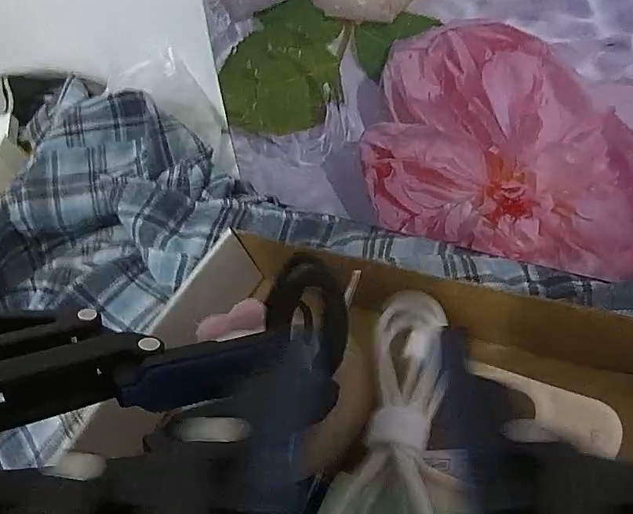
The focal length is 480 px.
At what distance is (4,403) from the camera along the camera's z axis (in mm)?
114

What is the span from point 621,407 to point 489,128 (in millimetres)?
137

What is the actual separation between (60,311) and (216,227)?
0.151 m

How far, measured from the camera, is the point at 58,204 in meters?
0.332

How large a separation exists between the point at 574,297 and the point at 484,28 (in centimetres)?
13.0

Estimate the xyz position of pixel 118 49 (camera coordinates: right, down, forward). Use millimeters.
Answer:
(-205, -203, 426)

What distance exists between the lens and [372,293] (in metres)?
0.222

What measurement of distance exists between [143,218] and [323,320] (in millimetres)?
191

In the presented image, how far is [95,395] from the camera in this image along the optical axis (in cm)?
13.2

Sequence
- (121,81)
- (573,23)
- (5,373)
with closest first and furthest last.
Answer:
(5,373) < (573,23) < (121,81)

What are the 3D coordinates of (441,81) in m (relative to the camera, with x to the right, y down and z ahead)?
(0.056, -0.080, 0.204)

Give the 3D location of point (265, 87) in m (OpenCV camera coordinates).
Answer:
(-0.032, -0.101, 0.275)

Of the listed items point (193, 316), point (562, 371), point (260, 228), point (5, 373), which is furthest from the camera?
point (260, 228)

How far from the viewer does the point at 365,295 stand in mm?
226

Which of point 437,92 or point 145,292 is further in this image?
point 145,292

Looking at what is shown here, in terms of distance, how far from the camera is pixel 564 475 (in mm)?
63

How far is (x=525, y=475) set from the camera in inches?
2.61

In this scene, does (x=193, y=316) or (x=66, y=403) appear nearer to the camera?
(x=66, y=403)

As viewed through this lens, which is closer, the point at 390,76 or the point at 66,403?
the point at 66,403

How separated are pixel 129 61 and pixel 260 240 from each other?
311 mm

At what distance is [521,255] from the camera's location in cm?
22.9

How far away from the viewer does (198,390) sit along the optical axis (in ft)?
0.467

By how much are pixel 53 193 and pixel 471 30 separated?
31.3 centimetres
